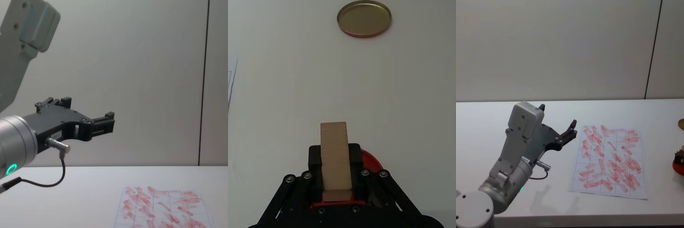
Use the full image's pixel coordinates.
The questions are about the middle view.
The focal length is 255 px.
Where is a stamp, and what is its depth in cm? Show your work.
Location: (335, 159)
Edge pixels: (321, 162), (349, 161)
Apparent size = sqrt((349 - 321)^2 + (162 - 161)^2) = 28 px
Real size ≈ 1.7 cm
Distance = focal length * real size / apparent size = 255 * 1.7 / 28 = 15.5 cm
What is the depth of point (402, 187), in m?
0.197
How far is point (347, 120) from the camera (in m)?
0.237
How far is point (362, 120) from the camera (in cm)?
23.6
